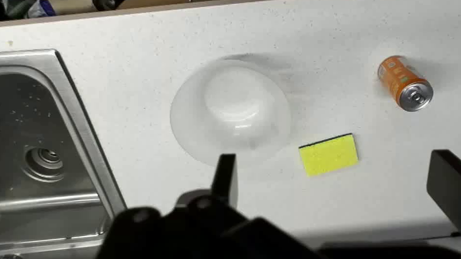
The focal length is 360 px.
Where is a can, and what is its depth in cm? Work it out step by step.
Pixel: (409, 87)
Endpoints: (391, 94), (417, 72)
Span in the image = √((417 − 391)² + (94 − 72)²) = 34 px
Physical span ≈ 5.0 cm
Depth = focal length × physical span ÷ span in the image = 360 × 5.0 ÷ 34 = 52.9 cm
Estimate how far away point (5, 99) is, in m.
0.774
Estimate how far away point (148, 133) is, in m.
0.687
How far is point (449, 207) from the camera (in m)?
0.144
